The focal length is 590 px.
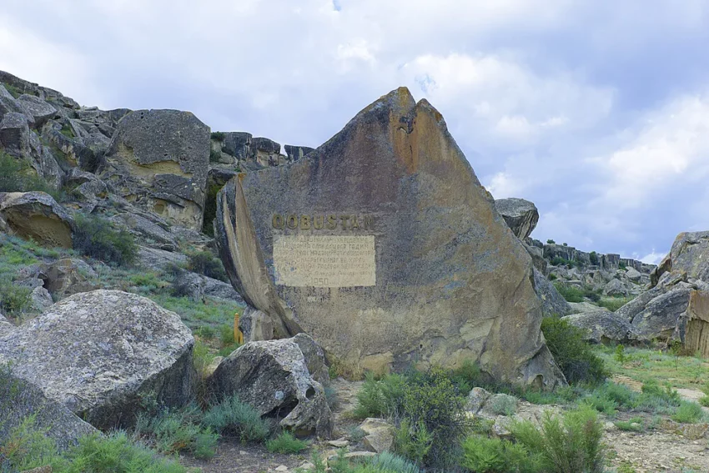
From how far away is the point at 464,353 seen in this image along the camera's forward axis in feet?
23.8

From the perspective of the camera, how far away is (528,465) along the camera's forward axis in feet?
13.8

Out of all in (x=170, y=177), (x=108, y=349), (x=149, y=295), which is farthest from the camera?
(x=170, y=177)

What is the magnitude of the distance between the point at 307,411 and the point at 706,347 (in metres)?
12.1

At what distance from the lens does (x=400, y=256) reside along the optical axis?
292 inches

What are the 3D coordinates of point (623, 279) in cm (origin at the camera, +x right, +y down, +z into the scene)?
(2303, 364, 5009)

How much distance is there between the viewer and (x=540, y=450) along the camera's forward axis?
4344 mm

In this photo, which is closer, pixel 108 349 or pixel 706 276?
pixel 108 349

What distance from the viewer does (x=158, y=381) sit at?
4328mm

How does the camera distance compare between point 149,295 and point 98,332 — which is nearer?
point 98,332

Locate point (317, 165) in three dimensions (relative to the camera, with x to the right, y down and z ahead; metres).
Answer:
(-0.47, -0.90, 7.45)

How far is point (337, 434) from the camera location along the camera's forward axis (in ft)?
16.3

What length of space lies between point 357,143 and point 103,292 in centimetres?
378

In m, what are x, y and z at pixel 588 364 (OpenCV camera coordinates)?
(3.17, 1.73, 7.93)

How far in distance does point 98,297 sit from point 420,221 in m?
4.05

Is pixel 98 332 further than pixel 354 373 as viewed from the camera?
No

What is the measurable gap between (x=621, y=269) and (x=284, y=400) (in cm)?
6484

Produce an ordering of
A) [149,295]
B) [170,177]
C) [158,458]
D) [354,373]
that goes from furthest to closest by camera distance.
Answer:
[170,177], [149,295], [354,373], [158,458]

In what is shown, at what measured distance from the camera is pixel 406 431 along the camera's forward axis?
4.45 meters

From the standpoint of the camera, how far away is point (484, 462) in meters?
4.15

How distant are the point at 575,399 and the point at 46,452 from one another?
583cm

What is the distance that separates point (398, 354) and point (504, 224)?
2.13 m

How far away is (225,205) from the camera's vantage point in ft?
24.8
